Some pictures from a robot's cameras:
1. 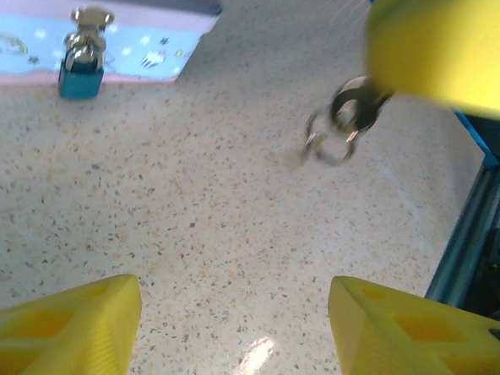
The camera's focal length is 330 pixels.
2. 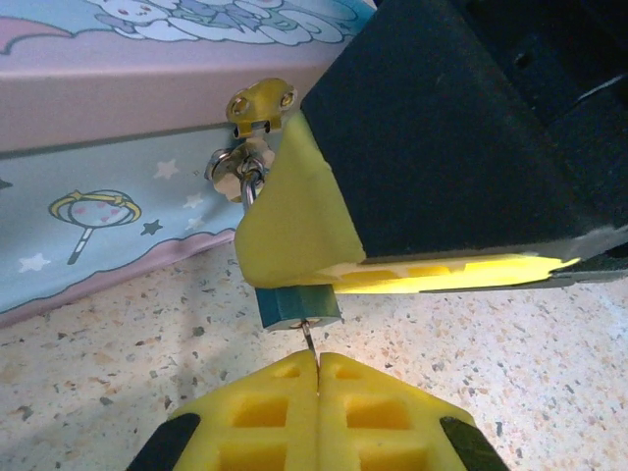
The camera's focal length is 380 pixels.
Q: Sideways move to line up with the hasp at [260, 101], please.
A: 0.6 inches left
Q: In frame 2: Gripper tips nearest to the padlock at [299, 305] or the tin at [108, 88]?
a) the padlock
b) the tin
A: a) the padlock
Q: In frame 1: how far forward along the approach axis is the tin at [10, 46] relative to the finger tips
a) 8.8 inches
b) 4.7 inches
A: b) 4.7 inches
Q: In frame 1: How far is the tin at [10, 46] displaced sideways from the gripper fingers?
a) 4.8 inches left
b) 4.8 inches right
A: a) 4.8 inches left
